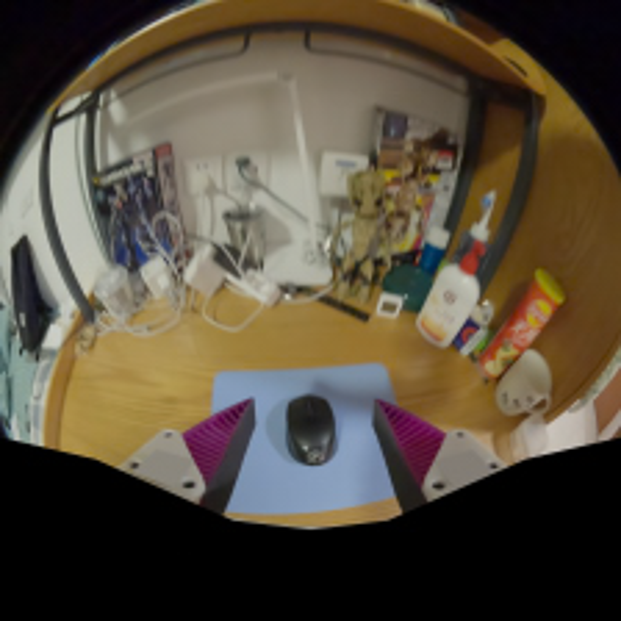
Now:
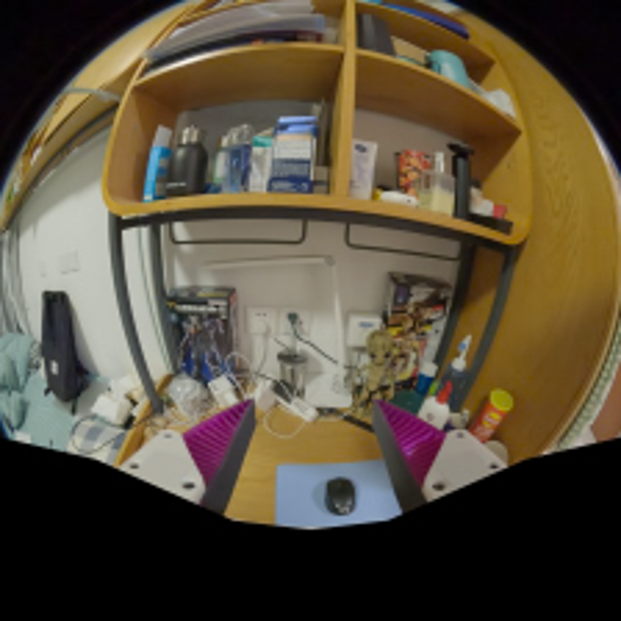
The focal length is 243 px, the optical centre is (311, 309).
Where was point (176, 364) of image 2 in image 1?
[111, 257]
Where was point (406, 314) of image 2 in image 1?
[402, 153]
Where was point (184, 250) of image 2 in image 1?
[115, 118]
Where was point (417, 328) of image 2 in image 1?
[419, 176]
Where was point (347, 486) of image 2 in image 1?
[322, 413]
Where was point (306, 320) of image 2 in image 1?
[262, 166]
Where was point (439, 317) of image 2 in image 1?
[448, 168]
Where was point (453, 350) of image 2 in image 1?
[466, 221]
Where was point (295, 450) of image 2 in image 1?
[244, 348]
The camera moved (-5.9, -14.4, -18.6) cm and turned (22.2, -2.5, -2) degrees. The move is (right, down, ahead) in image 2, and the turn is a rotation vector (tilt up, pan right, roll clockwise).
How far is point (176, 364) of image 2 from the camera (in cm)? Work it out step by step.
Same point in image 1: (111, 257)
Lens distortion: too large to triangulate
Depth ≈ 66.6 cm
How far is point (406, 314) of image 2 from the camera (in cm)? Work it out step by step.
Same point in image 1: (402, 153)
Lens distortion: too large to triangulate
Depth ≈ 62.5 cm
